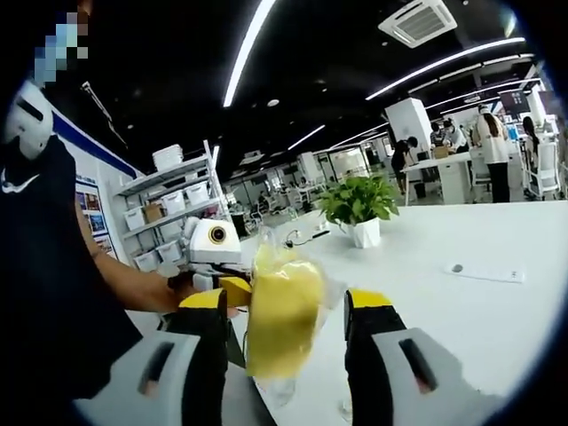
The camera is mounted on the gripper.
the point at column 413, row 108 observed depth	3.4 m.
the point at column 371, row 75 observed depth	2.7 m.
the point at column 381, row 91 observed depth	3.0 m.
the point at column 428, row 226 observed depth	0.7 m.
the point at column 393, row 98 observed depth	3.8 m.
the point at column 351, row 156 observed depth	5.3 m.
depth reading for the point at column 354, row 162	5.3 m.
